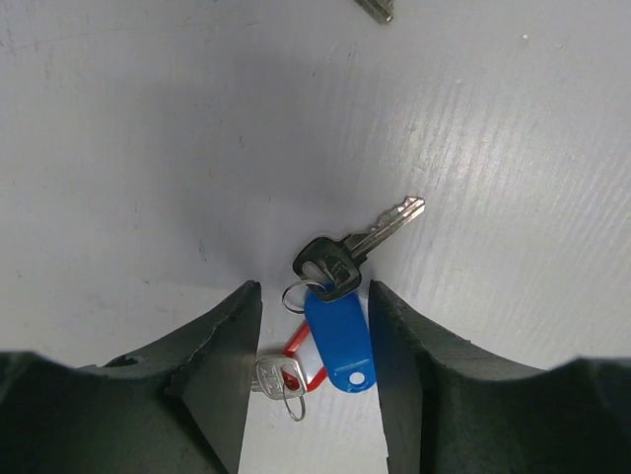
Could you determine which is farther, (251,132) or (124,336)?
(124,336)

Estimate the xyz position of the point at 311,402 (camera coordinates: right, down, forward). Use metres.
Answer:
(-0.002, 0.075, 0.178)

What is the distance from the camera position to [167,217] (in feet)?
0.465

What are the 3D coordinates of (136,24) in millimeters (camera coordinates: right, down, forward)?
(-54, -65, 116)

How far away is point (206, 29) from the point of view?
11.6cm

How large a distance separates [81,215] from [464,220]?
0.462 feet

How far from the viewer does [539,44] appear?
0.376ft

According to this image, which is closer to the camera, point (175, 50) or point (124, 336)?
point (175, 50)

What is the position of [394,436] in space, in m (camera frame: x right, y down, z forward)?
(0.021, 0.051, 0.100)

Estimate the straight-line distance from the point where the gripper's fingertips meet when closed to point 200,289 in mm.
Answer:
46

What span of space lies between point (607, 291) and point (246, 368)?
0.140 meters

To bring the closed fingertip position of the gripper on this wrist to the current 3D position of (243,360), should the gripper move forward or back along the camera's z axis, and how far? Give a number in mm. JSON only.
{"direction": "back", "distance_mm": 38}

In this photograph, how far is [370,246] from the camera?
5.63 inches

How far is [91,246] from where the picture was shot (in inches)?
5.81

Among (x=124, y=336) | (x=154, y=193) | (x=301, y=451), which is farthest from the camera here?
(x=301, y=451)

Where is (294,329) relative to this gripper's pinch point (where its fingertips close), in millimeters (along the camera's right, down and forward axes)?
(-9, 19, 12)

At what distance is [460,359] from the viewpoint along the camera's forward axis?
0.246 feet

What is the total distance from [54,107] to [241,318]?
94 mm

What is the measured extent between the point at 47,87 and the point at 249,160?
0.069m

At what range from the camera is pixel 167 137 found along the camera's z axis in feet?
0.425

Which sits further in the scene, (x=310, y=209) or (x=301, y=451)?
(x=301, y=451)

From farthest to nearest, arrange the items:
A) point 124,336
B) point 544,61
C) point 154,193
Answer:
point 124,336
point 154,193
point 544,61

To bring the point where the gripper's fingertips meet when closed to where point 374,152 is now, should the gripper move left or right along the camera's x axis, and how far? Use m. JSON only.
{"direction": "right", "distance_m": 0.019}

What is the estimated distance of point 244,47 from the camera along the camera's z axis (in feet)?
0.385

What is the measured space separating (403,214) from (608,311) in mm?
95

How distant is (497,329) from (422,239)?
0.053m

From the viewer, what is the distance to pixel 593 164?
0.129 metres
